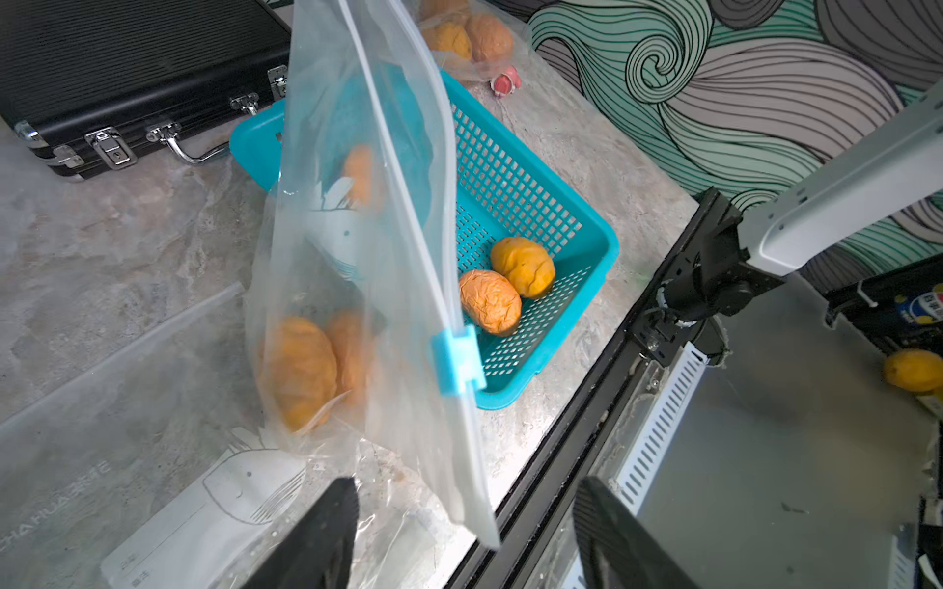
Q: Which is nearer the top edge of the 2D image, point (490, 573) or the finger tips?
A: The finger tips
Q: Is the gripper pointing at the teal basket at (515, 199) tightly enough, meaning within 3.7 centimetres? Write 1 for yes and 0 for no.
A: 0
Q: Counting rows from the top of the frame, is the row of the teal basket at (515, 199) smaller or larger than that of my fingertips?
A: Smaller
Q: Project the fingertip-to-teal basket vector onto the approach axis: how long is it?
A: About 38.5 centimetres
